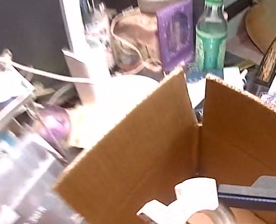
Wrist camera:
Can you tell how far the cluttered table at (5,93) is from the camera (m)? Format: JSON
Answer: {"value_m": 0.271}
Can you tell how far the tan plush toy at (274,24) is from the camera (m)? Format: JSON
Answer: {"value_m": 0.742}
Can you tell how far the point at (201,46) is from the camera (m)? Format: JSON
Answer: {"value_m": 0.380}
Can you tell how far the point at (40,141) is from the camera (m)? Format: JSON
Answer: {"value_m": 0.293}
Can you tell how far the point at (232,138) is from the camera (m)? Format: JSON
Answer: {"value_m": 0.230}
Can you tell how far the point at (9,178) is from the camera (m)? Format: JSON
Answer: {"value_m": 0.268}
